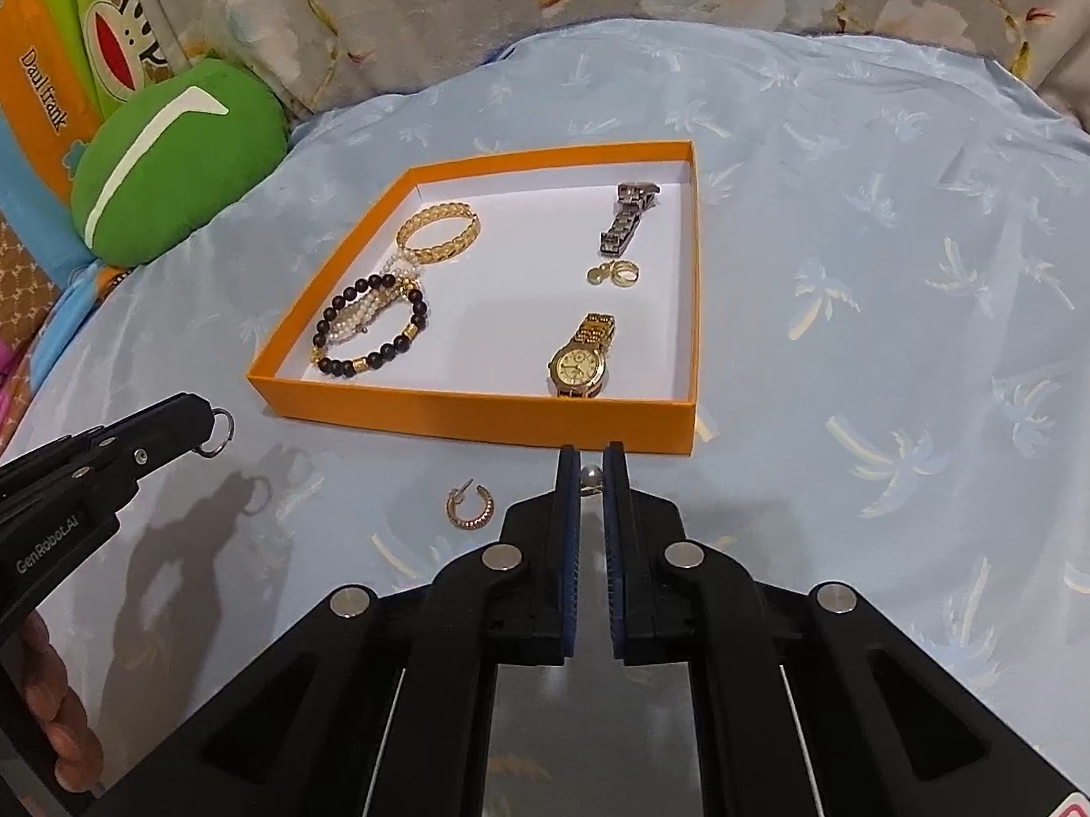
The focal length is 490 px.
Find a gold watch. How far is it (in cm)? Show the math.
Position in the image: (580, 357)
Opposite edges: (558, 350), (606, 359)
Span in pixels = √((606 - 558)² + (359 - 350)²) = 49 px
Actual span ≈ 2.1 cm
Distance = focal length · actual span / span in pixels = 490 · 2.1 / 49 = 21.0 cm
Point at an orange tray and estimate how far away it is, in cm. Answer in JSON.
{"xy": [471, 414], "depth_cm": 17.6}
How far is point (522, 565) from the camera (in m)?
0.075
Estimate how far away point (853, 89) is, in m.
0.335
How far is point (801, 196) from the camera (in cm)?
28.1
